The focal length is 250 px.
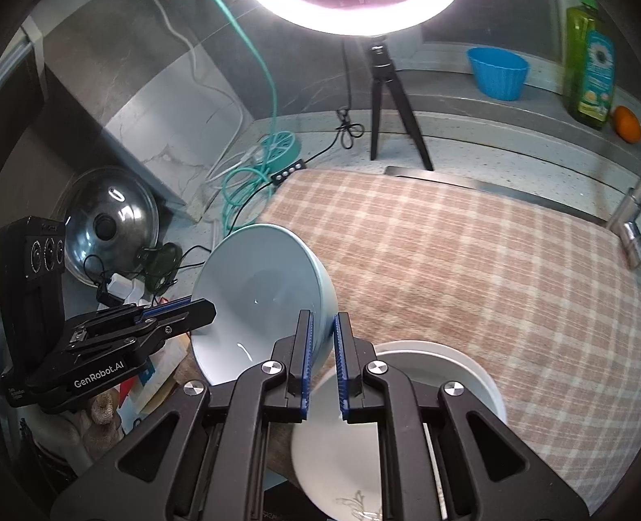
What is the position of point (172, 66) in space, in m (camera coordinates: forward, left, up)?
(0.346, 0.318, 0.413)

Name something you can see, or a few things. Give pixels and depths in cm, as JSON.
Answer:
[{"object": "white plate", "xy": [345, 457], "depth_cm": 19.0}]

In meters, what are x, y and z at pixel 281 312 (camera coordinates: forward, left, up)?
(0.162, 0.026, -0.034)

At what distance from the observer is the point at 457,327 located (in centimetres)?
22.2

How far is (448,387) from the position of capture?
0.213ft

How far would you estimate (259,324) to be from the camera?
0.551 ft

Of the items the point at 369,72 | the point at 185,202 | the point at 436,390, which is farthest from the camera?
the point at 185,202

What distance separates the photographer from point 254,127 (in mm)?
586

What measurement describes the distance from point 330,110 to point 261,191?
0.226 meters

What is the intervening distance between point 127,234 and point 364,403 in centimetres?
66.3

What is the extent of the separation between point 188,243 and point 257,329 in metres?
0.440

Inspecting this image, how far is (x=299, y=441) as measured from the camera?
0.179m

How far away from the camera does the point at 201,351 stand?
15.2 cm

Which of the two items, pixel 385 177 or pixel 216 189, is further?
pixel 216 189

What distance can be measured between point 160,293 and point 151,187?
0.883ft

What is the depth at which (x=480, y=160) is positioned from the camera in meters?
0.331

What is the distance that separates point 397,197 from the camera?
0.322 m

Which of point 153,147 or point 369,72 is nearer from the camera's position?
point 369,72
